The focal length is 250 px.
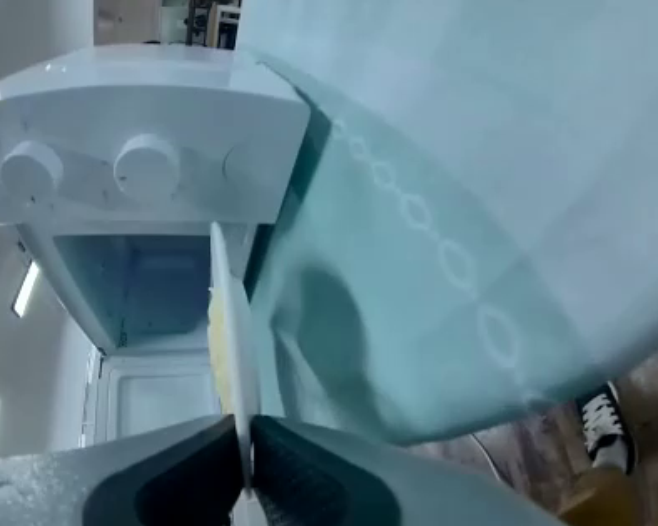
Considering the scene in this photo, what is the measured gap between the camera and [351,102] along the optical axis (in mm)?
138

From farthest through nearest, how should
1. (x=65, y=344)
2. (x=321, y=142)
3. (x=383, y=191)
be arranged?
(x=65, y=344) > (x=321, y=142) > (x=383, y=191)

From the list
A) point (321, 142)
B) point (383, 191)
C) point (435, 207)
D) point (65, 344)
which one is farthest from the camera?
point (65, 344)

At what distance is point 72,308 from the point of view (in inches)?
8.48

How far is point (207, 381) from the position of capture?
1.237ft

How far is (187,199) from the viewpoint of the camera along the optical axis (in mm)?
154

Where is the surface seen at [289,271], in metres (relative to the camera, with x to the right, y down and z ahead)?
(-0.031, 0.007, 0.202)

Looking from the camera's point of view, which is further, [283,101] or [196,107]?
[283,101]

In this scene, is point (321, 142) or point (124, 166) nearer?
point (124, 166)

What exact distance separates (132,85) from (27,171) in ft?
0.258

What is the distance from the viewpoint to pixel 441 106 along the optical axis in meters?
0.090

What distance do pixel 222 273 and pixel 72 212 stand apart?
0.129 meters

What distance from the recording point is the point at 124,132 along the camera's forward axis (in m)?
0.102

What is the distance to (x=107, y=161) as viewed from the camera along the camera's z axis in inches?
4.21

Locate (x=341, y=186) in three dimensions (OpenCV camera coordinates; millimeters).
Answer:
(8, -44, 147)

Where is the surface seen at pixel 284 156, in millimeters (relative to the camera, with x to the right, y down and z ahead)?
(-26, -71, 161)

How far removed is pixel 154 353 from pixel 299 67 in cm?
46.5

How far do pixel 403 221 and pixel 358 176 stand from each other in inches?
1.61

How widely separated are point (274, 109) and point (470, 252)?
12.5 centimetres

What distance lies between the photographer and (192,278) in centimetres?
49.8

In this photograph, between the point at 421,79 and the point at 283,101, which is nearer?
the point at 421,79

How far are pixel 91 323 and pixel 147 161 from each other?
0.317 meters

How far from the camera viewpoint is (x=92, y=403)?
0.838 feet
